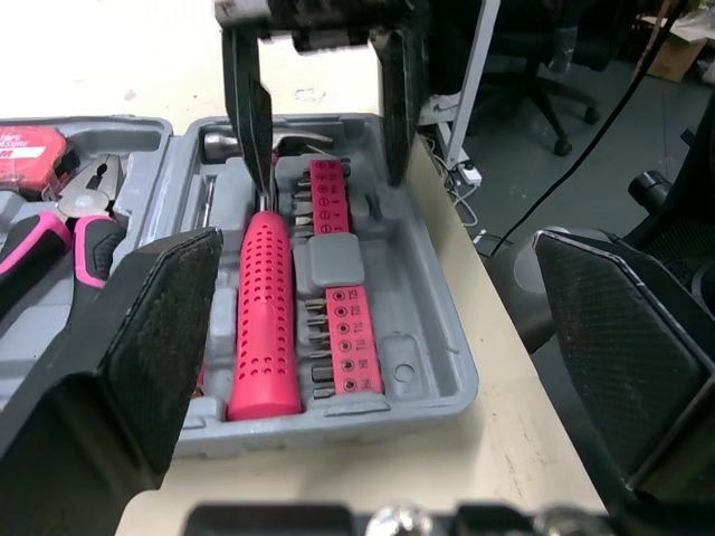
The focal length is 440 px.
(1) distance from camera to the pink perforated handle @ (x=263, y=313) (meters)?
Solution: Approx. 0.161 m.
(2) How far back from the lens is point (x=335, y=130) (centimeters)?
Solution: Approx. 24.7 cm.
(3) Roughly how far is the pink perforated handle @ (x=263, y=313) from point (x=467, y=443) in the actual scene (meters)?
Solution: Approx. 0.088 m.
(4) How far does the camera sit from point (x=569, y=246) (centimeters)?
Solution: Approx. 8.6 cm.
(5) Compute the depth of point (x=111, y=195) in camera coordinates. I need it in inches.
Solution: Approx. 8.2 in.
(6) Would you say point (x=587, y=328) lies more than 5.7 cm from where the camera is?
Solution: Yes.
